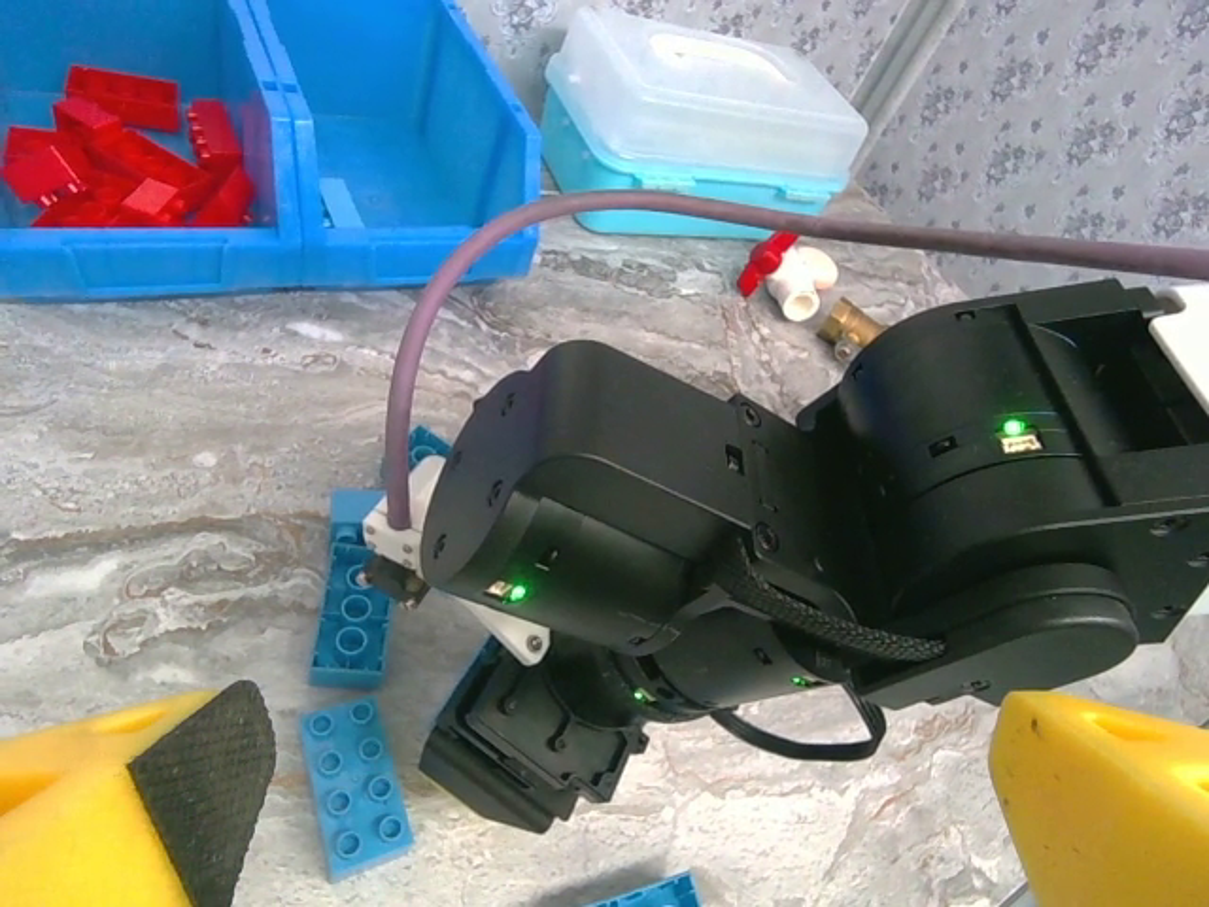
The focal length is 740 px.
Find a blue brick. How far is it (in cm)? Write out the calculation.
Location: (350, 766)
Opposite edges: (331, 706), (372, 864)
Apparent span = √((372 - 331)² + (864 - 706)²) = 163 px
Physical span ≈ 6.4 cm
Depth = focal length · physical span / apparent span = 740 · 6.4 / 163 = 29.1 cm
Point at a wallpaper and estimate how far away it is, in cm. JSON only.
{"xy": [1051, 121], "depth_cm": 76.7}
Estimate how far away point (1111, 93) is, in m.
0.717
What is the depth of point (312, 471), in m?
0.399
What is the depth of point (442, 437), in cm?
44.3
